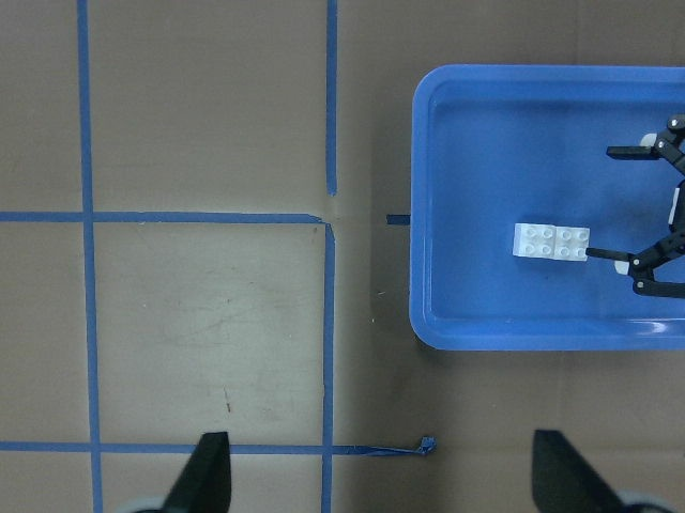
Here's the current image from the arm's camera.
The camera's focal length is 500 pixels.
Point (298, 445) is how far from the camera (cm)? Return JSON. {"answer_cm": 51.7}
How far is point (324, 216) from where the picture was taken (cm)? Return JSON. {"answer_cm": 49.6}
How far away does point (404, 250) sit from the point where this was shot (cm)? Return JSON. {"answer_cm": 49.9}
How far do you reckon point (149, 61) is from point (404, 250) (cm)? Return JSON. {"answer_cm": 31.0}
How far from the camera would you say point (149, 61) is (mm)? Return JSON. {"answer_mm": 481}
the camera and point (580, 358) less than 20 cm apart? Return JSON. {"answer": false}
